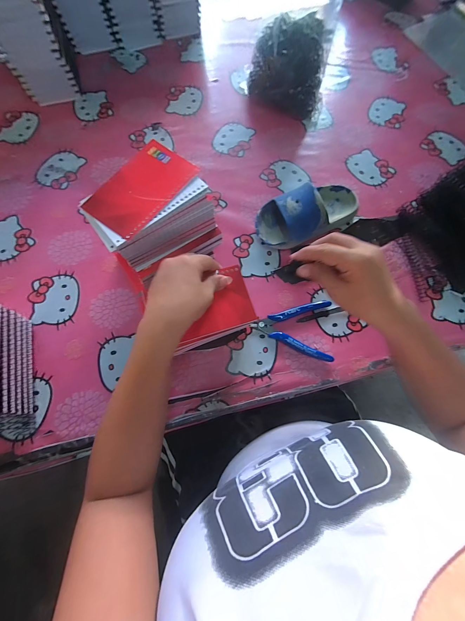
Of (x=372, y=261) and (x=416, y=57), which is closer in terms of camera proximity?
(x=372, y=261)

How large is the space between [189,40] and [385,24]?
0.459m

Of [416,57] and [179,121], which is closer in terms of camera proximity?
[179,121]

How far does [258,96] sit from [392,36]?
1.277 ft

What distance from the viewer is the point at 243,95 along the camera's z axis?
0.518 m

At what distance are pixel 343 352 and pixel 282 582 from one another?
27.5cm

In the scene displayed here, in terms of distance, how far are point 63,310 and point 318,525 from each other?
1.322 ft

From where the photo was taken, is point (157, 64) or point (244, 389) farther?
point (157, 64)

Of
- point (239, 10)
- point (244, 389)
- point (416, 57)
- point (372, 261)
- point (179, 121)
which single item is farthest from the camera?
point (239, 10)

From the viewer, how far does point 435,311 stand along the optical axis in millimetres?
392

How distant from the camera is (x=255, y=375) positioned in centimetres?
35.7

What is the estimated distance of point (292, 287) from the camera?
400 millimetres

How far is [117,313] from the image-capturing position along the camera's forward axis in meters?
0.384

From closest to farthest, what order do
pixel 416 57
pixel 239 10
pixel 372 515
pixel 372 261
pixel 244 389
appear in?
pixel 372 515, pixel 372 261, pixel 244 389, pixel 416 57, pixel 239 10

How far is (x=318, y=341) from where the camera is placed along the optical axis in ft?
1.228

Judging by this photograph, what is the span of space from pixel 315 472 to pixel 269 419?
0.237 meters

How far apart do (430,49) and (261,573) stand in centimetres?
113.1

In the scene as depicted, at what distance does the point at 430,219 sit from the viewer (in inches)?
16.89

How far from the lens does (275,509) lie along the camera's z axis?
185mm

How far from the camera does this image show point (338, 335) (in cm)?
37.7

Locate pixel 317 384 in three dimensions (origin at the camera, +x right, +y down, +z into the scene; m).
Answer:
(0.118, 0.102, 0.355)

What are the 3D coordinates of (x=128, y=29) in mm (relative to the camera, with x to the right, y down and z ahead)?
(-215, -581, 532)

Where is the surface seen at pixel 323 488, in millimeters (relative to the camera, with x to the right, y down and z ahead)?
(66, 128, 185)
